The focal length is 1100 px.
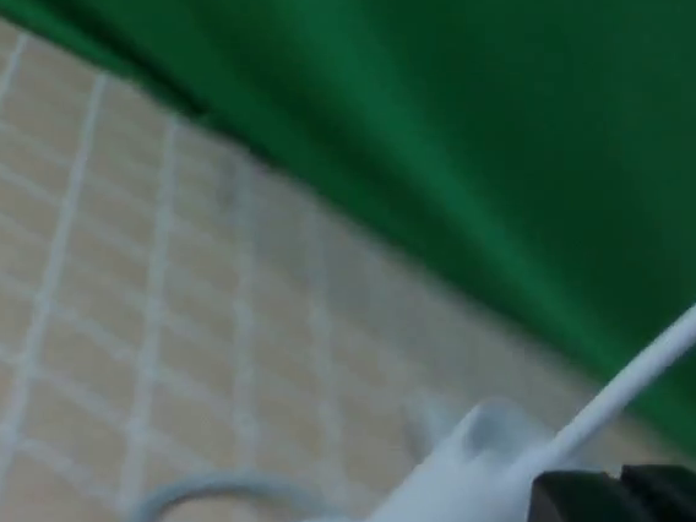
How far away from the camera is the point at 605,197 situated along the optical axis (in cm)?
64.2

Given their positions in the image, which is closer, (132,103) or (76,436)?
(76,436)

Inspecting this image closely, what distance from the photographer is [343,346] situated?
59.8cm

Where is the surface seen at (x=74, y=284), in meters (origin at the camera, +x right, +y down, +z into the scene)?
(-0.120, 0.011, 0.478)

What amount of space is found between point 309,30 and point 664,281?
24.5cm

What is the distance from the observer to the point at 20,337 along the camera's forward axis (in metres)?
0.421

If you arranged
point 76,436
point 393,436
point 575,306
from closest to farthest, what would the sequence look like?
1. point 76,436
2. point 393,436
3. point 575,306

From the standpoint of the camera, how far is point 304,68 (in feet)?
2.121

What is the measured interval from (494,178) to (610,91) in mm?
81

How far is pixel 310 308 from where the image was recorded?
2.011 feet

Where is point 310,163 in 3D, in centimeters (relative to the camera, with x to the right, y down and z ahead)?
(-2.3, -6.0, 68.5)

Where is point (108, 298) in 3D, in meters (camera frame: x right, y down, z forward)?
(-0.107, 0.017, 0.487)

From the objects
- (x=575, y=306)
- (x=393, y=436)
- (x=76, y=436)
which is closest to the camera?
(x=76, y=436)

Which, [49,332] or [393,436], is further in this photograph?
[393,436]

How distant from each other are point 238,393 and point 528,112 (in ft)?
0.806

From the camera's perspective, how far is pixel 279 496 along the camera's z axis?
45.2cm

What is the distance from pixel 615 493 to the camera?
112 millimetres

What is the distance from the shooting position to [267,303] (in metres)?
0.583

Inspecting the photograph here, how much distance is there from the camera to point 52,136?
0.587 m

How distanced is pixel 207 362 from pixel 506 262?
237mm

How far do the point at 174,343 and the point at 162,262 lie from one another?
0.220 feet

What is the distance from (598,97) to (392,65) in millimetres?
112

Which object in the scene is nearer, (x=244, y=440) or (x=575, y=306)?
(x=244, y=440)
